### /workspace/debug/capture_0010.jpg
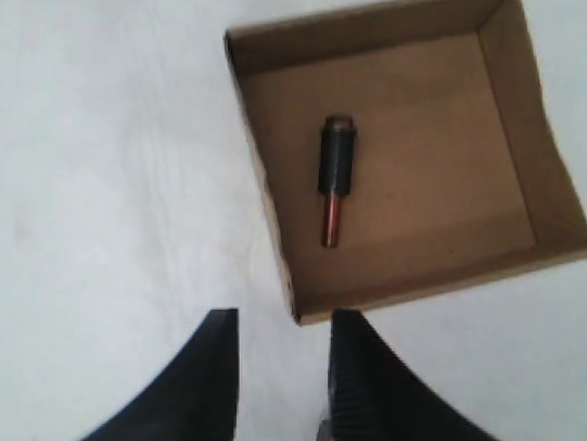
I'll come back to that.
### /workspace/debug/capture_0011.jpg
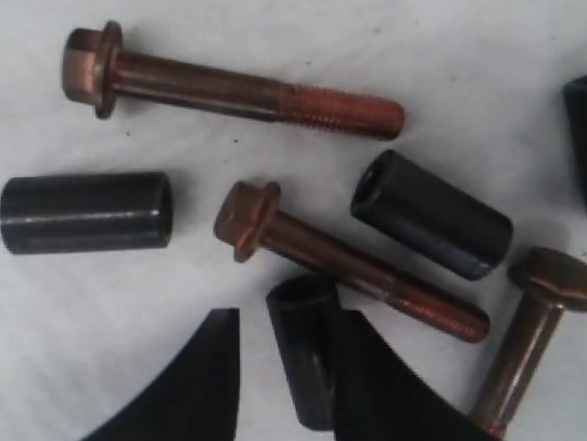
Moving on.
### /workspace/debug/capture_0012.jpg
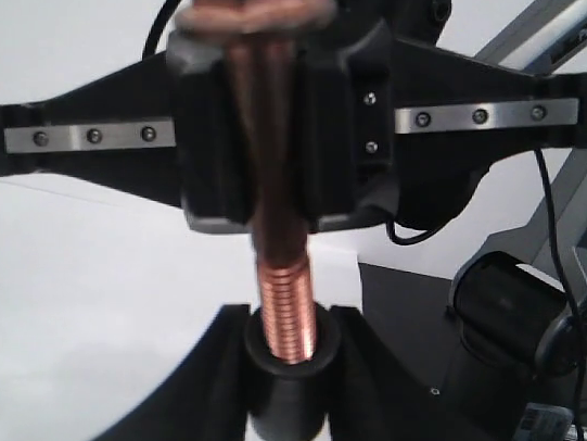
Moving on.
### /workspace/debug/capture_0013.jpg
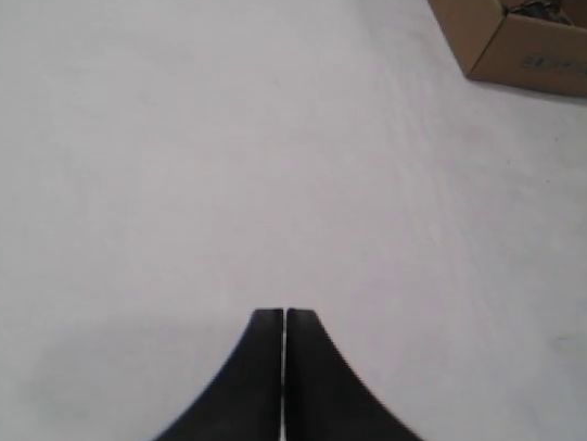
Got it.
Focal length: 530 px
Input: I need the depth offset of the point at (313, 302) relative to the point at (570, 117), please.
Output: -190 mm
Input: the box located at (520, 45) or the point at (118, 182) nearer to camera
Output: the point at (118, 182)
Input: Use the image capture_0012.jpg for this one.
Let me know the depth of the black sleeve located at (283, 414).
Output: 102 mm
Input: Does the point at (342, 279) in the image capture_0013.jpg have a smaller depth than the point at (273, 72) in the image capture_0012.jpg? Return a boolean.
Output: false
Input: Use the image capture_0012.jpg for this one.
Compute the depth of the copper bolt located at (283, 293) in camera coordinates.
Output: 93 mm
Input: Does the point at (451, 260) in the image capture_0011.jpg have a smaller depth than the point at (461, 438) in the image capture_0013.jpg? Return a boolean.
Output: true
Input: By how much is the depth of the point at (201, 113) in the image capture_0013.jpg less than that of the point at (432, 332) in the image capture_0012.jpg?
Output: 316 mm
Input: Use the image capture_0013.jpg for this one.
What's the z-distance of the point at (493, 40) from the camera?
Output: 402 mm
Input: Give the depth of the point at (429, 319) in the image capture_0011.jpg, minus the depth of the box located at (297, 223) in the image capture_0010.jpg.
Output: -180 mm
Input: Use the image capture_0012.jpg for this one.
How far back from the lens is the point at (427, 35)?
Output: 184 mm
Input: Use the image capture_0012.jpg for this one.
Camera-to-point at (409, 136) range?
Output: 146 mm
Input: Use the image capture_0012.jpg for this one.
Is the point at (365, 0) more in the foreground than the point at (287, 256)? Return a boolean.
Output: false
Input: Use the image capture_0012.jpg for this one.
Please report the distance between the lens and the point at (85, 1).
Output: 619 mm
